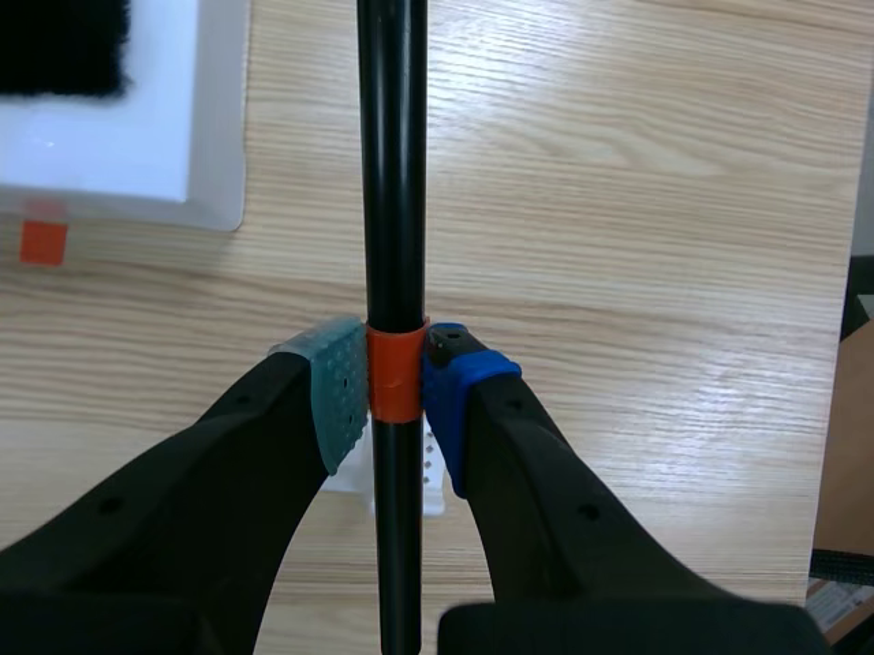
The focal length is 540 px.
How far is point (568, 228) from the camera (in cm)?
28.2
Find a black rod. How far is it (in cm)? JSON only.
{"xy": [393, 205], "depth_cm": 10.1}
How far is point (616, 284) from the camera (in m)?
0.287
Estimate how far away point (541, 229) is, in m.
0.281
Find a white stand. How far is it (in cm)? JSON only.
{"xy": [433, 487], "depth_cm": 25.9}
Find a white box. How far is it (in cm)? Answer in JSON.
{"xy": [152, 152], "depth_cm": 17.8}
